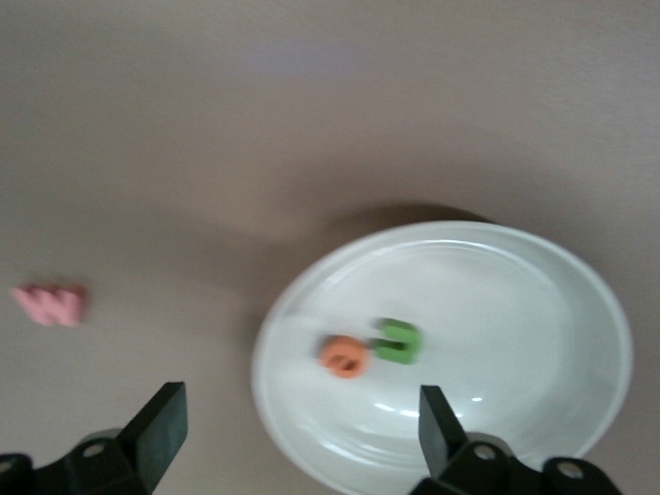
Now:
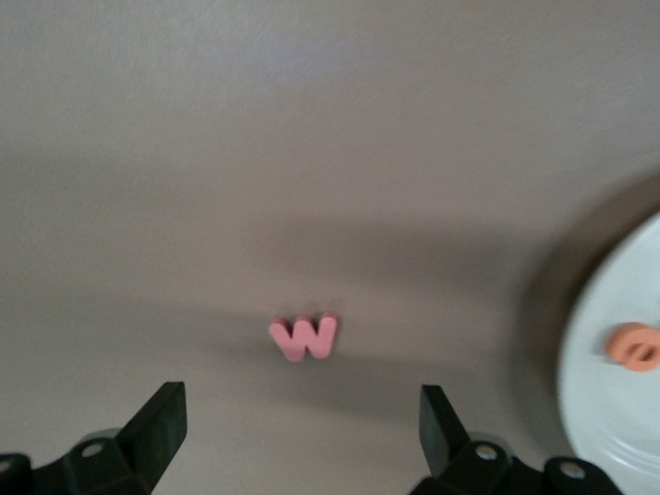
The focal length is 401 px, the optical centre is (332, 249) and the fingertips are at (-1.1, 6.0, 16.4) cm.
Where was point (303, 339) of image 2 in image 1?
[50, 306]
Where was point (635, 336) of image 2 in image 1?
[339, 349]
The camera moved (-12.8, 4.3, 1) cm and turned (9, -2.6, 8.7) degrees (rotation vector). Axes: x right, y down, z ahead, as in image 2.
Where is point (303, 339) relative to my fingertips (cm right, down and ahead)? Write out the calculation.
Same point in image 1: (50, 306)
Lens distortion: small
Without the rotation = (50, 306) rotated by (-9, 2.6, -8.7) degrees = (82, 411)
Shift in x = 82 - 303 = -221 px
Pixels from centre = 82 - 332 = -250 px
Depth = (focal length * move right - pixels from centre * move ahead) / shift = (401 * (-12.8) - (-250) * 1) / (-221) = (-5132.8 - (-250)) / (-221) = -4882.8 / (-221) = 22.1 cm
Right of the camera = (x - centre x) * depth / focal length = (303 - 332) * 22.1 / 401 = -1.6 cm
Down from the camera = (y - centre y) * depth / focal length = (339 - 249) * 22.1 / 401 = 5.0 cm
From the fingertips = (right, down, depth) - fingertips = (-1.6, 5.0, 22.1) - (-1.1, 6.0, 16.4) = (-0.5, -1.0, 5.7) cm
If I closed now, would that point be between the fingertips? no
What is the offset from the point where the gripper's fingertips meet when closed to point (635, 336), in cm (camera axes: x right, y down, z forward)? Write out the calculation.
Same point in image 1: (339, 349)
Lens distortion: small
Without the rotation = (339, 349) rotated by (-9, 2.6, -8.7) degrees = (379, 416)
Shift in x = 379 - 635 = -256 px
Pixels from centre = 379 - 332 = 47 px
Depth = (focal length * move right - pixels from centre * move ahead) / shift = (401 * (-12.8) - 47 * 1) / (-256) = (-5132.8 - 47) / (-256) = -5179.8 / (-256) = 20.2 cm
Right of the camera: about 15.5 cm
Down from the camera: about 4.5 cm
From the fingertips = (right, down, depth) - fingertips = (15.5, 4.5, 20.2) - (-1.1, 6.0, 16.4) = (16.6, -1.5, 3.8) cm
If I closed now, would that point be between the fingertips? no
